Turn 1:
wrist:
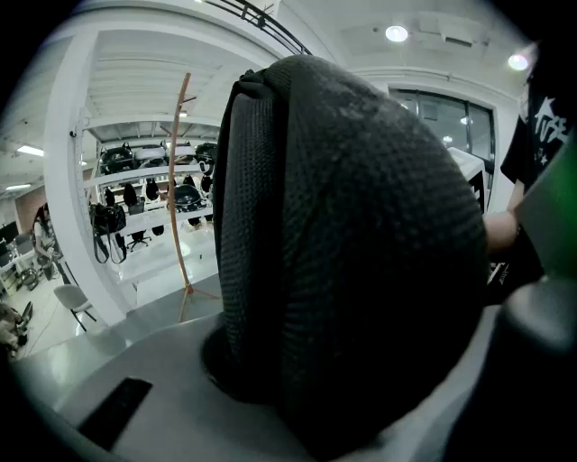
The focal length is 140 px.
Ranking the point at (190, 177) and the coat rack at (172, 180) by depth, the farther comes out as the point at (190, 177).
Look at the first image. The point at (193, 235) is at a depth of 1.56 m.
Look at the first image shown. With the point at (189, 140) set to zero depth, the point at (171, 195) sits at -0.59 m.
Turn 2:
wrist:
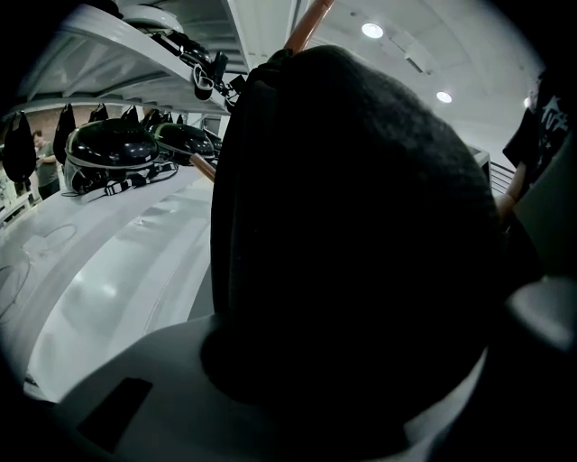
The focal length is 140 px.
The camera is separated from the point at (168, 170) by 0.45 m.
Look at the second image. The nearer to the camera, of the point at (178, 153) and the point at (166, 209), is the point at (178, 153).
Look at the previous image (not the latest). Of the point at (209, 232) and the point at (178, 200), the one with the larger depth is the point at (209, 232).
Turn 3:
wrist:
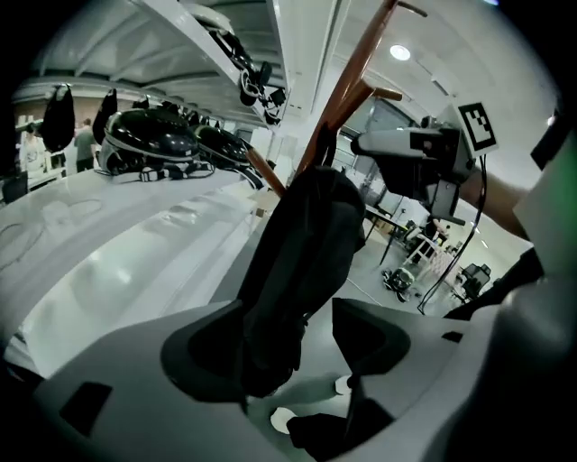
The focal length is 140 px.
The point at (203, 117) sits 0.93 m from the camera.
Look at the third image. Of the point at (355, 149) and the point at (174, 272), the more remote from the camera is the point at (174, 272).
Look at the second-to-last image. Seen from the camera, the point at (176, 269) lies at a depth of 0.56 m.
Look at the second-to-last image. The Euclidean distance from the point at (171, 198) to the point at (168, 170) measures 0.79 m.
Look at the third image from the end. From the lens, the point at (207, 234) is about 1.63 m away.
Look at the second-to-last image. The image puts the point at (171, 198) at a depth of 1.01 m.
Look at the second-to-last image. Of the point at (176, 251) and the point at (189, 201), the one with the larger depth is the point at (189, 201).
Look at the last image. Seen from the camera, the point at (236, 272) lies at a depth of 1.12 m.
